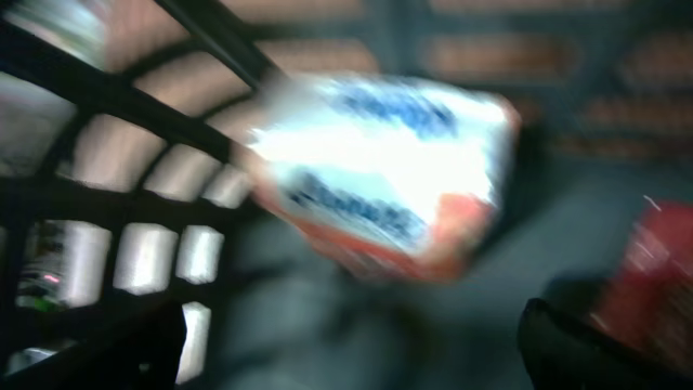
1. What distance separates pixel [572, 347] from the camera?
7.2 cm
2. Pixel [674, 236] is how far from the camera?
11.1 cm
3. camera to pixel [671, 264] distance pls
10.9 cm
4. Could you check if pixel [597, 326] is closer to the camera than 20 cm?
yes
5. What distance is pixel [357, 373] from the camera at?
14.8 cm
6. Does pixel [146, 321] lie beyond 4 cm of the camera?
yes
